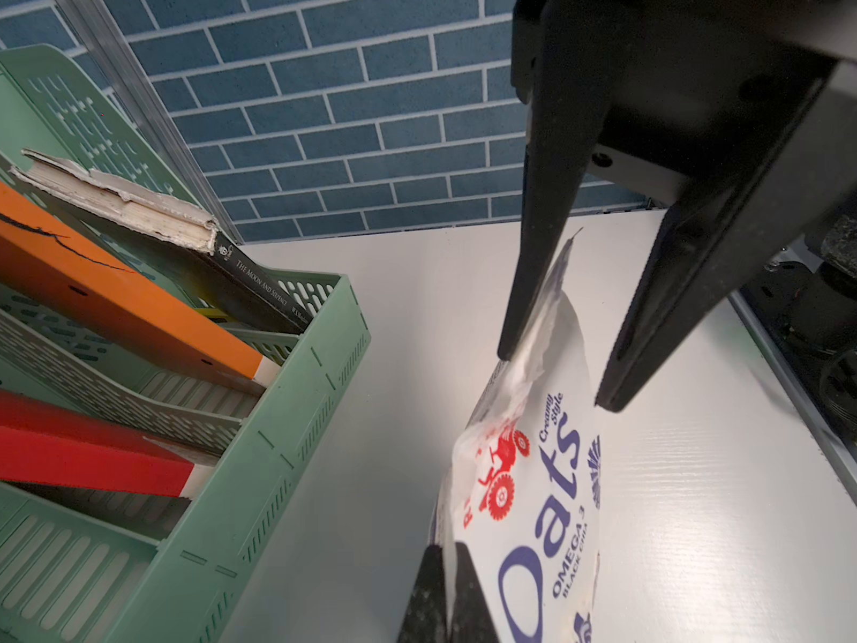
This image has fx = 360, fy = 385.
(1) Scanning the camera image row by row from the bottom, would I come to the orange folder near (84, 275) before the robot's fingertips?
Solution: No.
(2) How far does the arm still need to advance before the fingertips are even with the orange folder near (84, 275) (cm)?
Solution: Still 10.4 cm.
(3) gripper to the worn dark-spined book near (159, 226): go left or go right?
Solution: Pretty sure it's left.
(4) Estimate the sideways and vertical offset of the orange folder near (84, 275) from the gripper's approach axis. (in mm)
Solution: The gripper should go 172 mm left and 39 mm up.
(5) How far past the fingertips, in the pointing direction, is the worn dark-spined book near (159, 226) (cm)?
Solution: About 15.9 cm, forward only.
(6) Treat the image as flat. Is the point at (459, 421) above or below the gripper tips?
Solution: In the image, the point at (459, 421) is above the gripper tips.
